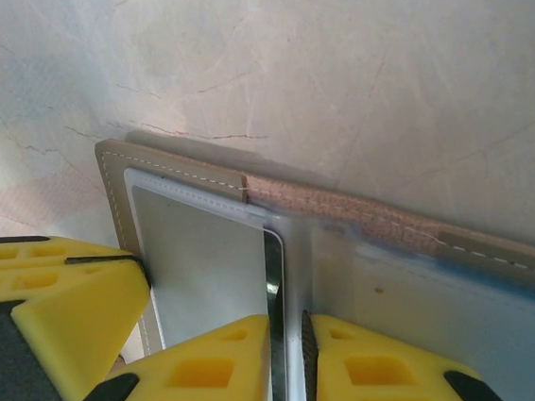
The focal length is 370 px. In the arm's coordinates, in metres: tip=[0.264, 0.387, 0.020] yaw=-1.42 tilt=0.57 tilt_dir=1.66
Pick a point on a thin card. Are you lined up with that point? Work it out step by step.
Thin card: at (275, 288)
Going straight down, the gripper lands at: (290, 331)
Error right in the picture ≈ -0.004 m
Error up in the picture ≈ 0.012 m
Picture right, in the arm's axes = (cos(yaw), sin(yaw)) = (cos(-1.42), sin(-1.42)) = (0.150, -0.989)
Picture up, in the arm's axes = (-sin(yaw), cos(yaw)) = (0.989, 0.150)
Move = error right × picture right + error up × picture up = -0.004 × (0.150, -0.989) + 0.012 × (0.989, 0.150) = (0.011, 0.006) m
Target = tip + move = (0.264, 0.387) + (0.011, 0.006) = (0.275, 0.393) m
Length of the move = √(0.011² + 0.006²) = 0.013 m
Lined up (within 0.02 m)? 0.013 < 0.02, so yes
